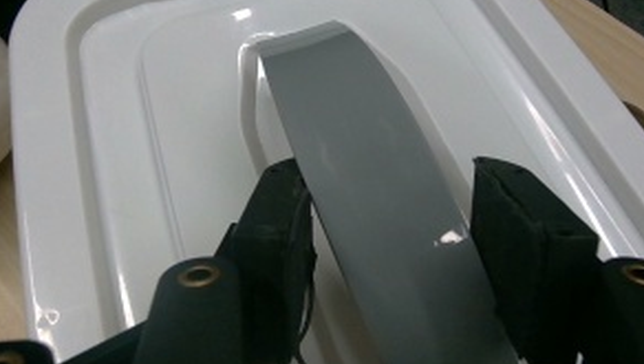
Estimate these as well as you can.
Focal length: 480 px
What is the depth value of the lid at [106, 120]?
6.4 inches
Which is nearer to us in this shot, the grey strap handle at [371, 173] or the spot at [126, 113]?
the grey strap handle at [371, 173]
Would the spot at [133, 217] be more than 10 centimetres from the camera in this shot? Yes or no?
yes
